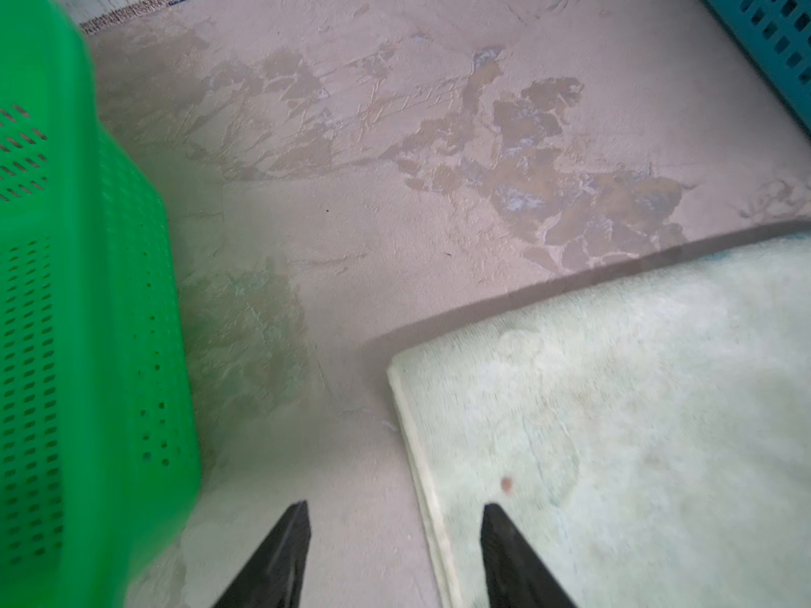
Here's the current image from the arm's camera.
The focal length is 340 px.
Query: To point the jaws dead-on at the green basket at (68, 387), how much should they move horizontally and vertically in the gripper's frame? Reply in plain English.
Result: The alignment correction needed for the green basket at (68, 387) in the gripper's frame is 8.6 cm to the left and 2.6 cm up.
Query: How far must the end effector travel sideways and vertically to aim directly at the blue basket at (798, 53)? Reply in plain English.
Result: I'd say 22.0 cm to the right and 11.3 cm up.
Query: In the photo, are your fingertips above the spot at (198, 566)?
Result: Yes.
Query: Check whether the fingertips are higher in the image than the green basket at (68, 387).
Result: No.
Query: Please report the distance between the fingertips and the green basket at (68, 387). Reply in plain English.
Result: Looks like 9.1 cm.
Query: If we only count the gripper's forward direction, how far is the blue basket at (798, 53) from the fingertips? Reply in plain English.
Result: 15.4 cm from the fingertips.
